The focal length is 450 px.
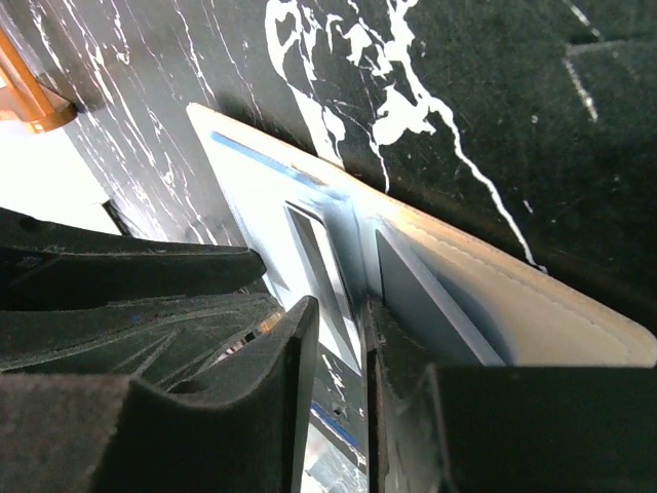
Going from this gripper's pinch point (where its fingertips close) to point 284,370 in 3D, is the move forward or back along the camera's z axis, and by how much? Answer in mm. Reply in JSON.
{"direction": "back", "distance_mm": 59}

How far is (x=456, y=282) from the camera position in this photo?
0.101 meters

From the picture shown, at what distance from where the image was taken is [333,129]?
0.114 meters

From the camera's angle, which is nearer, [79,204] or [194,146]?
[194,146]

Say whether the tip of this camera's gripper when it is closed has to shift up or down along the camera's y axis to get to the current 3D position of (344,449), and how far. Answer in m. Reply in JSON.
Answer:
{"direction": "down", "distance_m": 0.144}

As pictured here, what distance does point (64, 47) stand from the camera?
303mm

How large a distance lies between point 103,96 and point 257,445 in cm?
29.4

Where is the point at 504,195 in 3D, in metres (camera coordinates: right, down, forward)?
(0.033, -0.010, 0.082)

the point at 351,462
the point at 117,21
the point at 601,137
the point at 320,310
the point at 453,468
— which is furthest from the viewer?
the point at 351,462

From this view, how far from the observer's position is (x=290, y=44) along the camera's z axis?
108mm

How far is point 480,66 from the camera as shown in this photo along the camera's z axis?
0.232 feet

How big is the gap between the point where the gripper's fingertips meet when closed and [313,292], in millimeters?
19

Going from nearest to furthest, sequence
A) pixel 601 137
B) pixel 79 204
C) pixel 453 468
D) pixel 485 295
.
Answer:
pixel 453 468 → pixel 601 137 → pixel 485 295 → pixel 79 204

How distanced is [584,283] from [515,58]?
4.2 cm

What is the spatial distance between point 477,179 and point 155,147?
8.91 inches

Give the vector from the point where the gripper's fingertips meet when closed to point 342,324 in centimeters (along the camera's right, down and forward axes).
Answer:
(0.2, 0.9, 1.5)

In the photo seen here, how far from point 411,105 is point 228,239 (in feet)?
0.616

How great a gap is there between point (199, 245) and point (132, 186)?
0.273 metres

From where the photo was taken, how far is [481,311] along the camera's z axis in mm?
100

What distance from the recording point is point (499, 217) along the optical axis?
0.086 metres

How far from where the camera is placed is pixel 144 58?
0.637 ft

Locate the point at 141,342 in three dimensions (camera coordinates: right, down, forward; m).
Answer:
(-0.062, 0.032, 0.152)

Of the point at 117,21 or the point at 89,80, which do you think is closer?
the point at 117,21

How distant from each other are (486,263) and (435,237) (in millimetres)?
13

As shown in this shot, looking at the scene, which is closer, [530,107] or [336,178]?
[530,107]

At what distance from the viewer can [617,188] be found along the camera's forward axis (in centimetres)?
6.4

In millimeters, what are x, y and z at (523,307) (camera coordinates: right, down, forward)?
(40, 13, 88)
